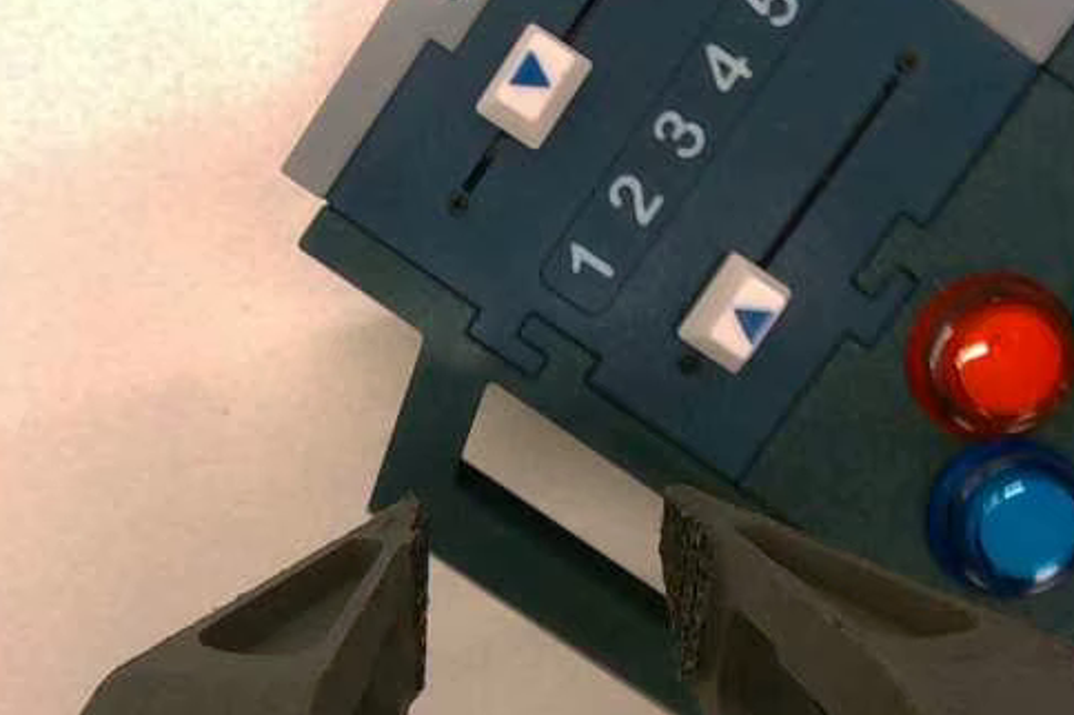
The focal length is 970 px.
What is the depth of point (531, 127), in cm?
19.0
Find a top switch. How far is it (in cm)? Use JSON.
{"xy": [535, 85], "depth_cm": 18.9}
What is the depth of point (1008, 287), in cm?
18.9
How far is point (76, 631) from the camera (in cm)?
26.0
